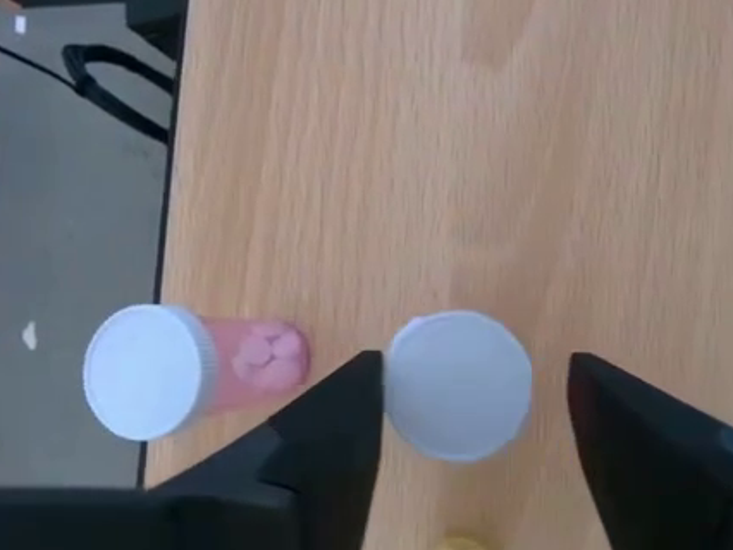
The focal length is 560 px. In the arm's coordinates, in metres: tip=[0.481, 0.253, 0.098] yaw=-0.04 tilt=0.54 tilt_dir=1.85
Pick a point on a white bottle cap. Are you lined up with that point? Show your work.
White bottle cap: at (458, 385)
Going straight down, the gripper lands at: (477, 384)
Gap right in the image ≈ -0.002 m
Gap up in the image ≈ 0.000 m
Image right, in the arm's axes = (cos(yaw), sin(yaw)) = (cos(-0.04), sin(-0.04)) = (0.999, -0.040)
Image up, in the arm's axes = (-sin(yaw), cos(yaw)) = (0.040, 0.999)
Move = gap right * image right + gap up * image up = -0.002 * (0.999, -0.040) + 0.000 * (0.040, 0.999) = (-0.002, 0.000) m
Target = tip + move = (0.481, 0.253) + (-0.002, 0.000) = (0.479, 0.253) m
Length of the move = sqrt((-0.002)^2 + 0.000^2) = 0.002 m
Lined up (within 0.02 m)? 0.002 < 0.02, so yes
